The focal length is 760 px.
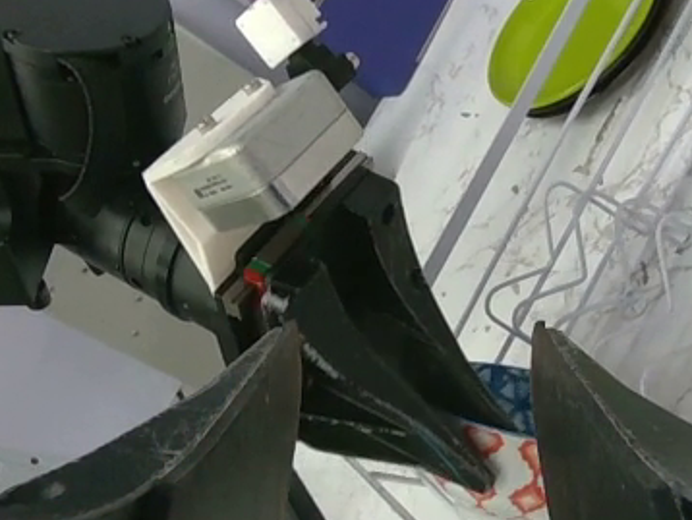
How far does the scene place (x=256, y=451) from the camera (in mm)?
109

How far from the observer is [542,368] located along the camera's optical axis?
13.1cm

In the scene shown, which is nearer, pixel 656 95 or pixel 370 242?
pixel 370 242

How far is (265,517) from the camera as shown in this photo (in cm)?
11.5

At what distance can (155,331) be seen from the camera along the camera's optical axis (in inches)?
28.26

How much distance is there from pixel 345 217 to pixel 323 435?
0.093 meters

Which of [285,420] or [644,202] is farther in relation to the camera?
[644,202]

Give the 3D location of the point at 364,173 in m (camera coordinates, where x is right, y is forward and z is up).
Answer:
(0.007, 0.273, 0.031)

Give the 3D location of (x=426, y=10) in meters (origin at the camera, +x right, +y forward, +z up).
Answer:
(0.083, 0.764, 0.256)

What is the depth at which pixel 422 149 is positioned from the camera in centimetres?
68.6

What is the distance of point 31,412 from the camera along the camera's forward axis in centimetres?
82.7

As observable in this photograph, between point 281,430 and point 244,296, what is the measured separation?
0.125 m

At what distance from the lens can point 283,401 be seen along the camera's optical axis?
5.08 inches

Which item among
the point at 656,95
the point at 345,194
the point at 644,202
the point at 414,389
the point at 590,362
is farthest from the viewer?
the point at 656,95

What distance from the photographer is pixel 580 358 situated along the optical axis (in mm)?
119

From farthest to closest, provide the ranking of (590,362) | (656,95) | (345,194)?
(656,95) → (345,194) → (590,362)

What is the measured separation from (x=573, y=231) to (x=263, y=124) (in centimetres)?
32.7

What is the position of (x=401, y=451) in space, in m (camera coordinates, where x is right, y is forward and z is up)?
(0.022, 0.294, -0.074)

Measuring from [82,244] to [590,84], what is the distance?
0.856ft

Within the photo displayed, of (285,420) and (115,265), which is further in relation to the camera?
(115,265)

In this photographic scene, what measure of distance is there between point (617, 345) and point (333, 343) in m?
0.222

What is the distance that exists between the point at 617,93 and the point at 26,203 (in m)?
0.381

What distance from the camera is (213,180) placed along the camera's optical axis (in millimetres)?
214
